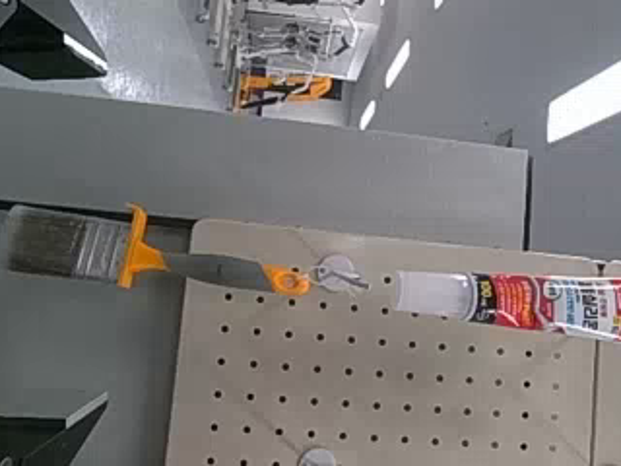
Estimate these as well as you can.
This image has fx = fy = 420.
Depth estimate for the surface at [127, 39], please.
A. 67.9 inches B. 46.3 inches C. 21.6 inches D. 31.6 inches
A
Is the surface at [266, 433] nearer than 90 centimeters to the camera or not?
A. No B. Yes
B
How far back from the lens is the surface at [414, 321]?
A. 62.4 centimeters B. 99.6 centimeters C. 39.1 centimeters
C
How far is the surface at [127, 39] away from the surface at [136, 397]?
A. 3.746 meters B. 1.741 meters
B
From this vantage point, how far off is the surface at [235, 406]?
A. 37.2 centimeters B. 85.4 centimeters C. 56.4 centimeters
A
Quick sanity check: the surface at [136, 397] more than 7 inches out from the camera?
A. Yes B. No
A
